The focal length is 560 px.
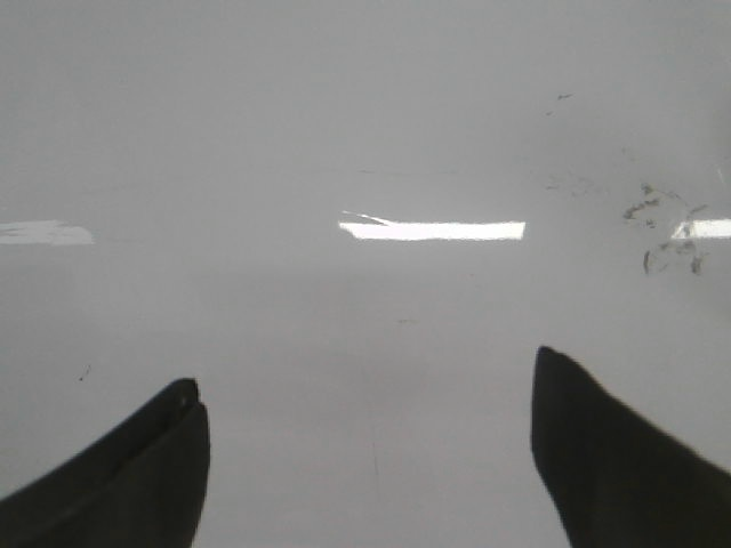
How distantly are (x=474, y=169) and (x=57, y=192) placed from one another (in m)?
0.282

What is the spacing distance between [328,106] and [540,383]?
298mm

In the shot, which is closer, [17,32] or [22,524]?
[22,524]

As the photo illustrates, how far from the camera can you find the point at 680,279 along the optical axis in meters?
0.366

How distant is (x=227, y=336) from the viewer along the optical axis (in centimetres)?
38.0

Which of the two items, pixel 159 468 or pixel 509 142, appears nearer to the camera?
pixel 159 468

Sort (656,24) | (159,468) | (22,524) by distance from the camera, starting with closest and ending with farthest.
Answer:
(22,524), (159,468), (656,24)

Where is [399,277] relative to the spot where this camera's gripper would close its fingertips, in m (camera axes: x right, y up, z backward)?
(0.022, 0.021, -0.258)

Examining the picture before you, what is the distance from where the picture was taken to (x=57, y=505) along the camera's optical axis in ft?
0.235

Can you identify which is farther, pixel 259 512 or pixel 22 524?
pixel 259 512

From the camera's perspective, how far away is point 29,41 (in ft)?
1.258

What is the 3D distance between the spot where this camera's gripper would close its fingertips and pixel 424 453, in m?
0.277

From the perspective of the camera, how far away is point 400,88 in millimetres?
373

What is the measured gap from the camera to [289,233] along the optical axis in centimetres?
37.8

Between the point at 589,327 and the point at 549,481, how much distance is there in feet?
0.928

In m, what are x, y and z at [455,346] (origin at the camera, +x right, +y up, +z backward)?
(0.062, -0.057, -0.372)

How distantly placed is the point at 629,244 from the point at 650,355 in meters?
0.073

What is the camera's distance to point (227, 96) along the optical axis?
1.243ft

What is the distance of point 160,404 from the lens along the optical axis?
0.100 metres

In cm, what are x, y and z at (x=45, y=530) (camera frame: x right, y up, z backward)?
(-3.7, -3.1, -6.6)

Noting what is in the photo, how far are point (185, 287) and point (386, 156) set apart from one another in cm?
16.1

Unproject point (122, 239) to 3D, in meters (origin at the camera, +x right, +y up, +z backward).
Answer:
(-0.162, 0.015, -0.384)

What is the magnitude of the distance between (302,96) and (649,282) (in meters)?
0.258

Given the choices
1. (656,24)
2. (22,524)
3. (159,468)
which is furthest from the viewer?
(656,24)

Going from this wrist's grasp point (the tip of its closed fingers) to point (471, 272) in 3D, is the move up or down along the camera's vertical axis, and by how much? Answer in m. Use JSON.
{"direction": "up", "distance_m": 0.024}

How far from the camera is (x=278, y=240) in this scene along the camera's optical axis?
1.242 feet

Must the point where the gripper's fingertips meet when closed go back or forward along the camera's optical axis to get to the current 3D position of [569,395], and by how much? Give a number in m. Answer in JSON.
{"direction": "back", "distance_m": 0.018}
